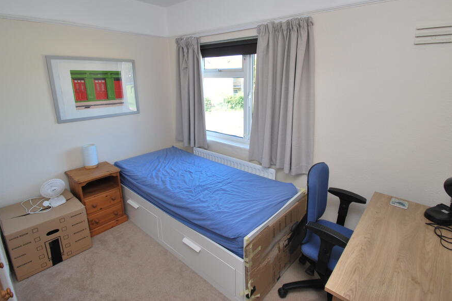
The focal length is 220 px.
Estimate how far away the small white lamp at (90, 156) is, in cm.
241.9
